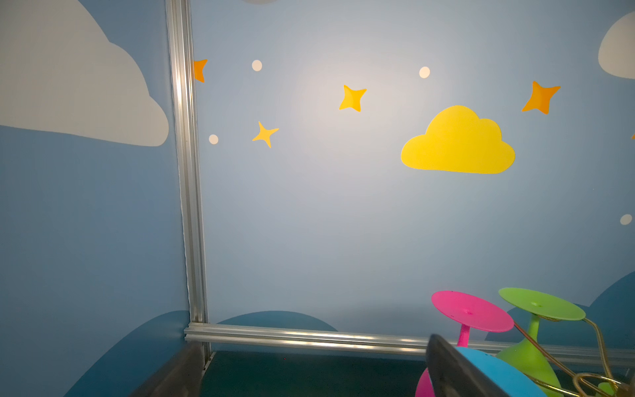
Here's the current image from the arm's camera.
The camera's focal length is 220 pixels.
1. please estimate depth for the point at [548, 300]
Approx. 0.273 metres
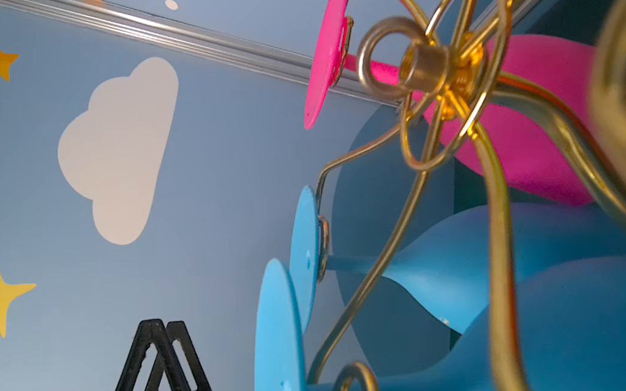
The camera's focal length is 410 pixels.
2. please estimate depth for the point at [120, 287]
Approx. 0.604 metres
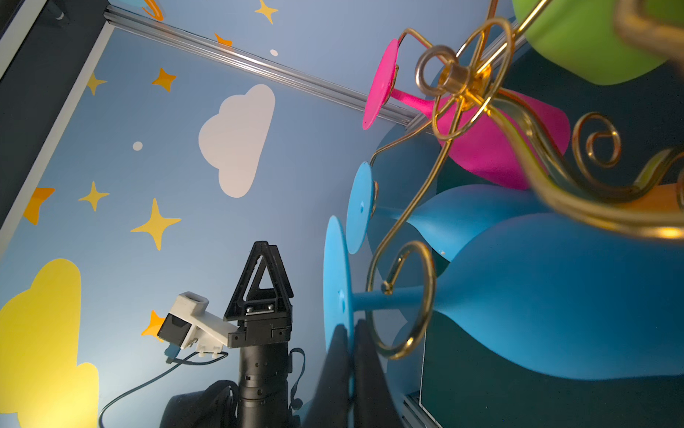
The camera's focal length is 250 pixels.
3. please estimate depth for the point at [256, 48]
Approx. 0.622 metres
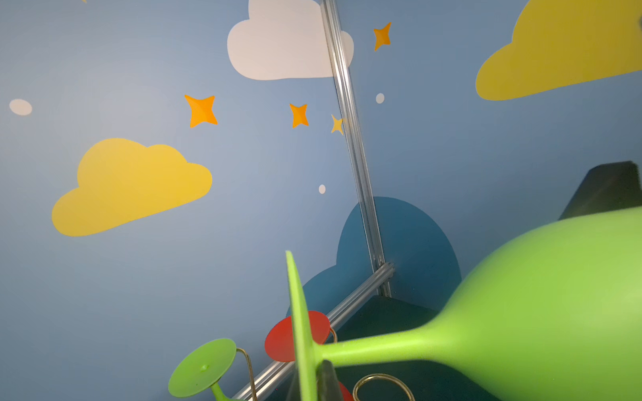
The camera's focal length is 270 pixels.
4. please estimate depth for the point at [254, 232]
Approx. 0.607 metres
